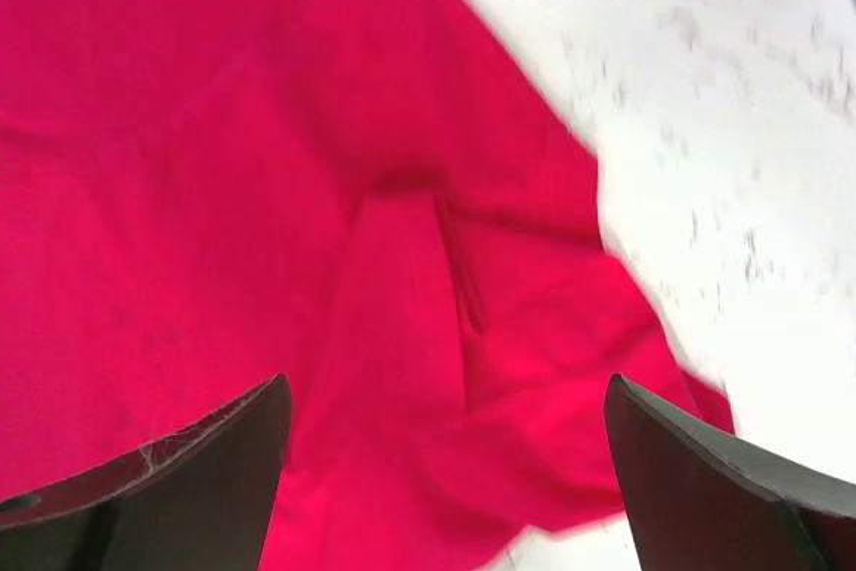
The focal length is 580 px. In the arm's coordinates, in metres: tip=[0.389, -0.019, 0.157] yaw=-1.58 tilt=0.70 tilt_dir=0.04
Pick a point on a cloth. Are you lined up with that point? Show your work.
Cloth: at (270, 165)
Spot straight below the gripper: (459, 308)
Error right in the picture ~ -0.092 m
Error up in the picture ~ 0.071 m
Picture right, in the arm's axes = (cos(yaw), sin(yaw)) = (cos(-1.58), sin(-1.58)) = (-0.009, -1.000)
Picture up, in the arm's axes = (-sin(yaw), cos(yaw)) = (1.000, -0.009)
Move = error right * picture right + error up * picture up = -0.092 * (-0.009, -1.000) + 0.071 * (1.000, -0.009) = (0.072, 0.091) m
Goal = tip + move = (0.389, -0.019) + (0.072, 0.091) = (0.461, 0.072) m
Length of the move = sqrt(0.072**2 + 0.091**2) = 0.116 m
Lined up (within 0.02 m)? 0.116 >= 0.02, so no
